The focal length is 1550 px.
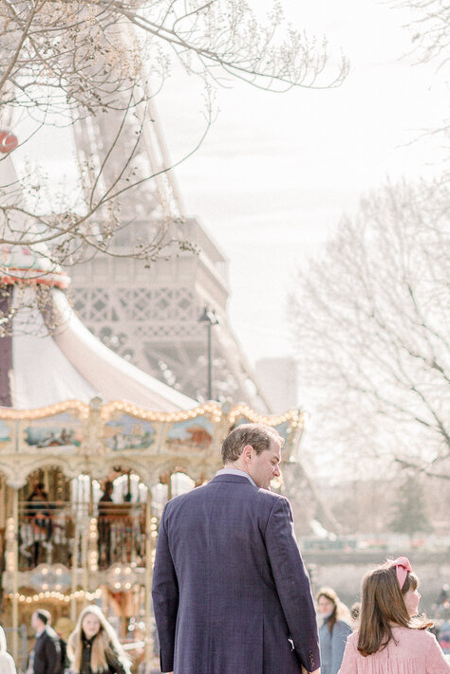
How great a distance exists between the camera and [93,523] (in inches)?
919

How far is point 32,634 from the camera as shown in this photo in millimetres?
23070

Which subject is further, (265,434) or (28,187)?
(28,187)

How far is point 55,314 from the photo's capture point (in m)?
22.6

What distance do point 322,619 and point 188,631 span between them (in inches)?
342

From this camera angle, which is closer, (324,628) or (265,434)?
(265,434)

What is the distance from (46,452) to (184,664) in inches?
671

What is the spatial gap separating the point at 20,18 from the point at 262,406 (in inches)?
1945

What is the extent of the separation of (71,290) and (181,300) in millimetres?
5102

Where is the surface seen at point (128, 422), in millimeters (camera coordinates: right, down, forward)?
(-1391, 1238, 22481)

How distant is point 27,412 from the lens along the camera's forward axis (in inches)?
876

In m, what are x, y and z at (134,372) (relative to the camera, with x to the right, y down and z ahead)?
(-1.44, 0.56, 24.82)

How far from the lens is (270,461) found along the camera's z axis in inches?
241

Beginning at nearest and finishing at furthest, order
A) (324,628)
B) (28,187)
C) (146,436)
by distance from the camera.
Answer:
(28,187)
(324,628)
(146,436)

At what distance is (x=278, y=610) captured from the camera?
5.89 metres

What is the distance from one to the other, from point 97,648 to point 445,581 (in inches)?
2488

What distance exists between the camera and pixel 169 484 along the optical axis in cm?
2618

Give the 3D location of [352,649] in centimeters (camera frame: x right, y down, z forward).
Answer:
(51, 125, 614)

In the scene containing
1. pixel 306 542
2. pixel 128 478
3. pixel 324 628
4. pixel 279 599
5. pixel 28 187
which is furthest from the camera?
pixel 306 542

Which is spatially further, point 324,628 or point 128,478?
point 128,478

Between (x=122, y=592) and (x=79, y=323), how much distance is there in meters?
4.49

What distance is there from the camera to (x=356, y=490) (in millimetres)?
70077

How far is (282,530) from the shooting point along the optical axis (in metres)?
5.88
